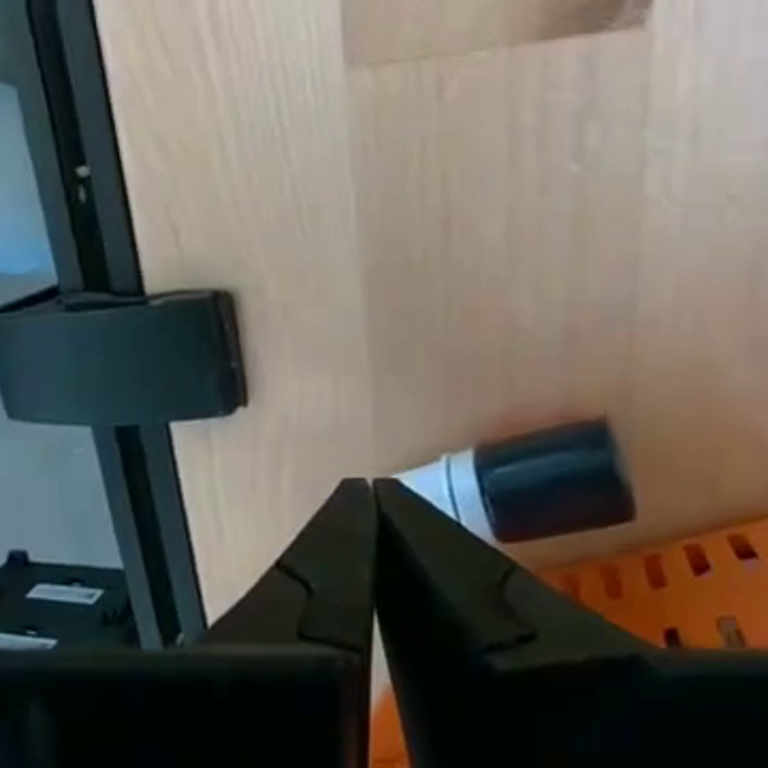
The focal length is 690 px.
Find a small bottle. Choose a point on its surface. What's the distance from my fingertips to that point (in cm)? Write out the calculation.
Where the fingertips would meet: at (365, 505), depth ~ 10.9 cm
Small bottle: at (536, 487), depth ~ 11.5 cm
Ahead = object depth - fingertip depth = 11.5 - 10.9 = 0.6 cm
Right of the fingertips ~ 2.9 cm
Down from the fingertips ~ -0.2 cm
Total distance = sqrt(ahead**2 + right**2 + down**2) = sqrt(0.6**2 + 2.9**2 + (-0.2)**2) = 3.0 cm
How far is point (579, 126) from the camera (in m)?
0.11
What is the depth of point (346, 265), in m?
0.13
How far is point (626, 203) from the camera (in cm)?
11.0
